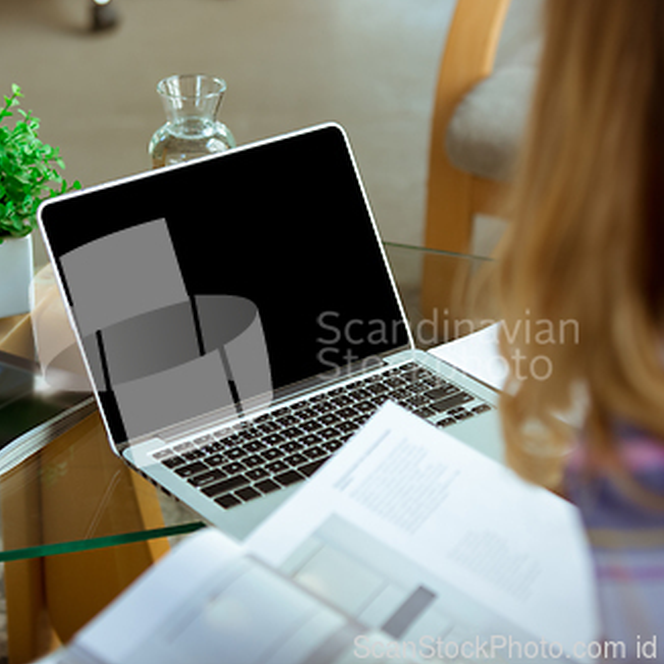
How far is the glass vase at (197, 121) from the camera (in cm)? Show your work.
Opposite edges: (186, 74), (186, 161)
True span ≈ 10.8 cm
Apparent span = 161 - 74 = 87 px
Focal length ≈ 980 px
Distance from the camera = focal length * true span / apparent span = 980 * 10.8 / 87 = 121.7 cm
